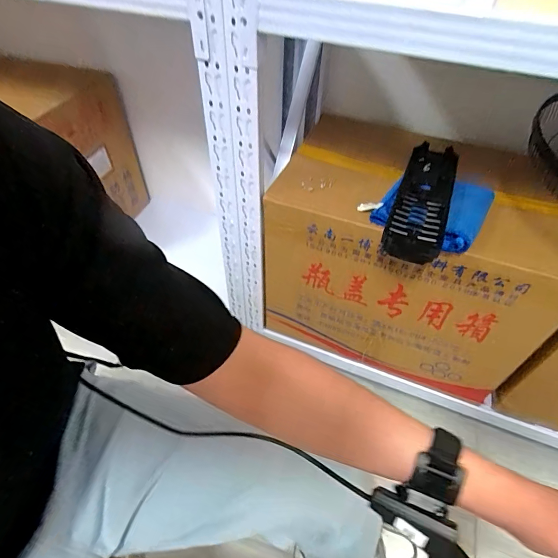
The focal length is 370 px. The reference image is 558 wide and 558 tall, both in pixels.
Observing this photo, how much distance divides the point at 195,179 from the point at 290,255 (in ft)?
2.462

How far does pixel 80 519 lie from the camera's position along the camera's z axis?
38.6cm

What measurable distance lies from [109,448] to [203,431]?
0.339 ft

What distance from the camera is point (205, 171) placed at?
135.2 centimetres

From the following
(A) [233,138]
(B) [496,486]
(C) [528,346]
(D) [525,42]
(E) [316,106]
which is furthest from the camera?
(E) [316,106]

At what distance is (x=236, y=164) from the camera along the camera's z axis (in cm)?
69.4

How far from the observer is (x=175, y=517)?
423 mm

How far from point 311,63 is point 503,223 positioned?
1.975 ft

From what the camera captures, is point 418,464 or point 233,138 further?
point 233,138

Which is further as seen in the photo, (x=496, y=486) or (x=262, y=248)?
(x=262, y=248)

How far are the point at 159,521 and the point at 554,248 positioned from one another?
2.430 feet

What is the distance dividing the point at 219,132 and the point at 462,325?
1.974 feet

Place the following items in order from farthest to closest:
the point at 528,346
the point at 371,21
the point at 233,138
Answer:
the point at 528,346 > the point at 233,138 > the point at 371,21

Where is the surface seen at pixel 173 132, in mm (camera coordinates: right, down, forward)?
(-373, -516, 1314)

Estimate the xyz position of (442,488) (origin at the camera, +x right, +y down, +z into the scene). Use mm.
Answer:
(125, 160, 286)

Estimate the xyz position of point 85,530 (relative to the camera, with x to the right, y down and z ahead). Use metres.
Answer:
(-0.202, 0.262, 0.390)

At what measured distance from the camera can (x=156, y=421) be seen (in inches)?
15.63

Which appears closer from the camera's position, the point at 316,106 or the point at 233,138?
the point at 233,138

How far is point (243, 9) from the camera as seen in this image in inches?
20.10

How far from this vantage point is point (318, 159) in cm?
85.2

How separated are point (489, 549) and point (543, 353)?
53.7 cm

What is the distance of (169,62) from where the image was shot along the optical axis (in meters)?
1.126

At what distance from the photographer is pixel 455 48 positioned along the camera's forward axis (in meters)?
0.445
